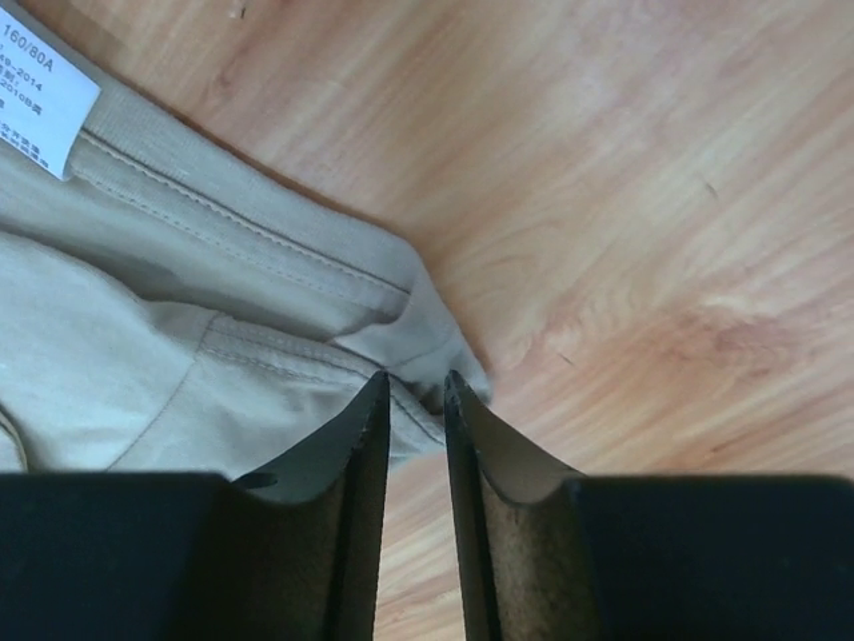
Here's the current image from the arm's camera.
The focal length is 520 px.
### If the cloth seen at (194, 314) were pushed sideways toward the image's nearest edge, would it go left or right?
left

### Which way should the cloth seen at (194, 314) slide to reach the farther side edge of the photo, left or right?
right

